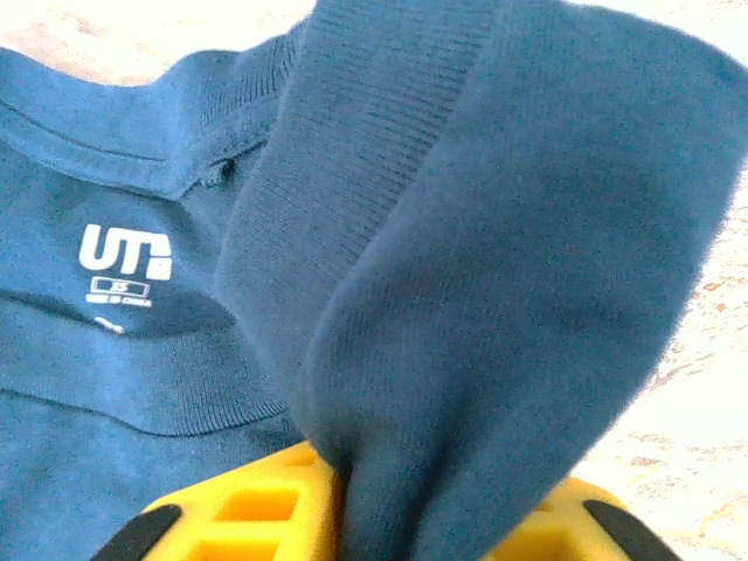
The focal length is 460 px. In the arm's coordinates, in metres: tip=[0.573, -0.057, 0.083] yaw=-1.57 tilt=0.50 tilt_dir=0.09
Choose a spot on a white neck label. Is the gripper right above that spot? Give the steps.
White neck label: pixel (129, 260)
Spot straight below the gripper: (380, 453)
Gap right in the image ≈ -0.084 m
Gap up in the image ≈ 0.046 m
Image right, in the arm's axes = (cos(yaw), sin(yaw)) = (cos(-1.57), sin(-1.57)) = (0.001, -1.000)
Image up, in the arm's axes = (-sin(yaw), cos(yaw)) = (1.000, 0.001)
Move = gap right × image right + gap up × image up = -0.084 × (0.001, -1.000) + 0.046 × (1.000, 0.001) = (0.046, 0.084) m
New position = tip + move = (0.573, -0.057) + (0.046, 0.084) = (0.619, 0.027) m
Distance to move = √(0.046² + 0.084²) = 0.096 m
Lined up (within 0.02 m)? 0.096 ≥ 0.02, so no
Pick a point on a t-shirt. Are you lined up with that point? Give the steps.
T-shirt: pixel (491, 293)
Spot straight below the gripper: (380, 453)
Gap right in the image ≈ 0.016 m
Gap up in the image ≈ 0.031 m
Image right, in the arm's axes = (cos(yaw), sin(yaw)) = (cos(-1.57), sin(-1.57)) = (0.001, -1.000)
Image up, in the arm's axes = (-sin(yaw), cos(yaw)) = (1.000, 0.001)
Move = gap right × image right + gap up × image up = 0.016 × (0.001, -1.000) + 0.031 × (1.000, 0.001) = (0.031, -0.016) m
New position = tip + move = (0.573, -0.057) + (0.031, -0.016) = (0.604, -0.073) m
Distance to move = √(0.031² + (-0.016)²) = 0.035 m
Lined up (within 0.02 m)? 0.035 ≥ 0.02, so no
